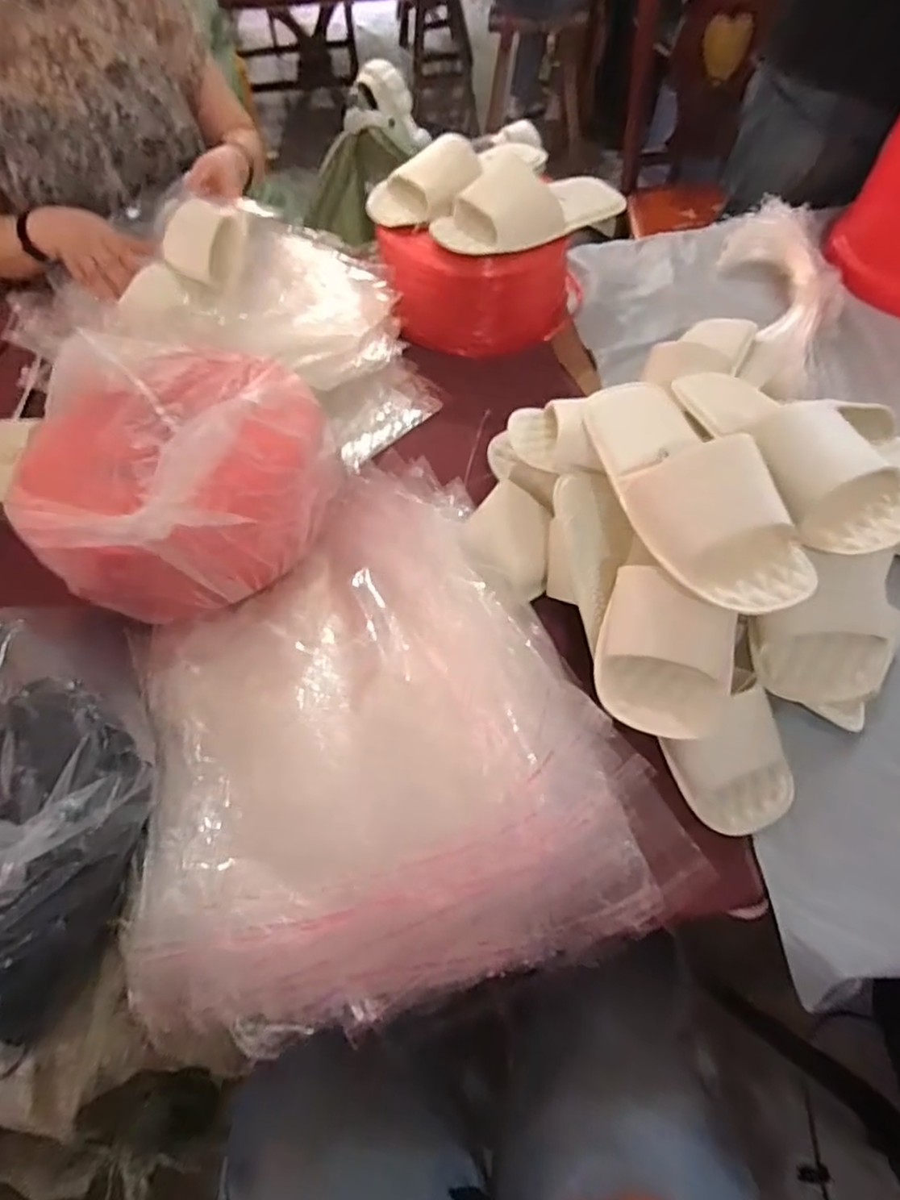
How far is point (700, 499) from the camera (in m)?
0.523
